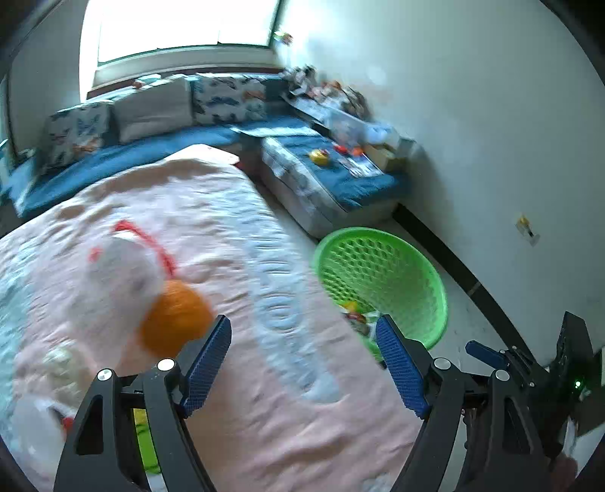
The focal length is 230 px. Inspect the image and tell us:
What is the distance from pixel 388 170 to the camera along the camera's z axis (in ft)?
4.461

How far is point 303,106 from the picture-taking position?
5.589ft

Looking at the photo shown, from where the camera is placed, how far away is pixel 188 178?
410 mm

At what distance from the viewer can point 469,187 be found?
3.638 ft

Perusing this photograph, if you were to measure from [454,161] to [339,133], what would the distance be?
2.643 feet

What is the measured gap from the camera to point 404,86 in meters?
1.161

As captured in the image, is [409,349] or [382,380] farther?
[382,380]

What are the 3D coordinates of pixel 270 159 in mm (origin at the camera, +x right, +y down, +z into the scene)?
(-190, -601, 1332)

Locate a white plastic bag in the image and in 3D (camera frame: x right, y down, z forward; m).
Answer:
(121, 280), at (-0.172, 0.022, 0.173)

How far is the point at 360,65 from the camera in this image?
1.328 m

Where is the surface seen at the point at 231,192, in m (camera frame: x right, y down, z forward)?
(-0.130, -0.121, 0.409)

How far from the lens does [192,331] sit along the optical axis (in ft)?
0.619

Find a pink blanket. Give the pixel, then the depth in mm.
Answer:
(235, 235), 341 mm

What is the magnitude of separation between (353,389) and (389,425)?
64 millimetres

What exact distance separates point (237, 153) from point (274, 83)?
997 millimetres

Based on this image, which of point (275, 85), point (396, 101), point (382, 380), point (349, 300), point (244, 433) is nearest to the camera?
point (244, 433)

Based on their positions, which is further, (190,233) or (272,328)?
(190,233)

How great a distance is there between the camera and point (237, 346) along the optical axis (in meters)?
0.234

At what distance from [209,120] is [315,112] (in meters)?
0.846
